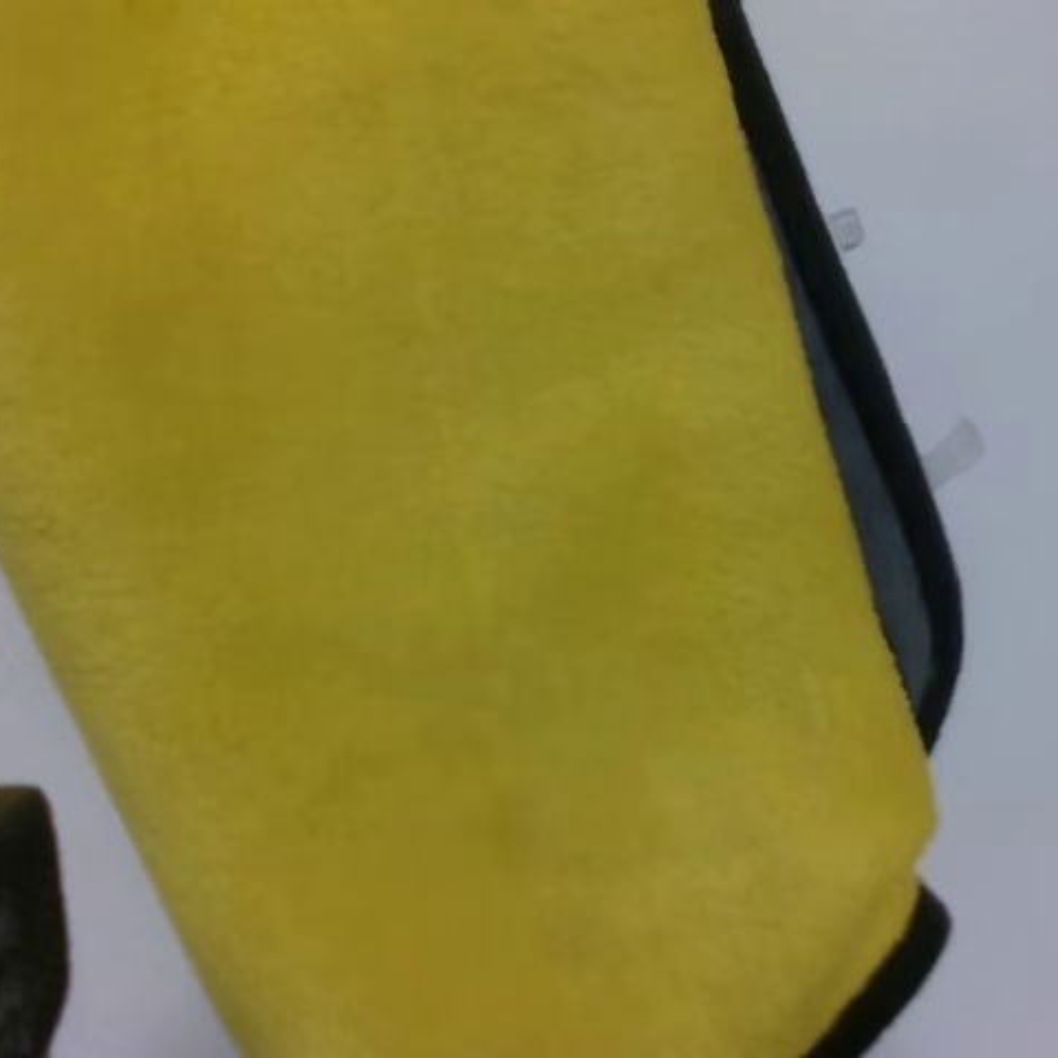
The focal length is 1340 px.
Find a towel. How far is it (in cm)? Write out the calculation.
Location: (349, 340)
Edges: (27, 612), (807, 385)
Size in pixels = √((807 − 27)² + (612 − 385)²) = 812 px
Physical size ≈ 12.3 cm
Distance = focal length × physical size / size in pixels = 1340 × 12.3 / 812 = 20.3 cm
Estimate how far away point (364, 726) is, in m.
0.198
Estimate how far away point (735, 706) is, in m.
0.211
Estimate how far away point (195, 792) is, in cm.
19.4
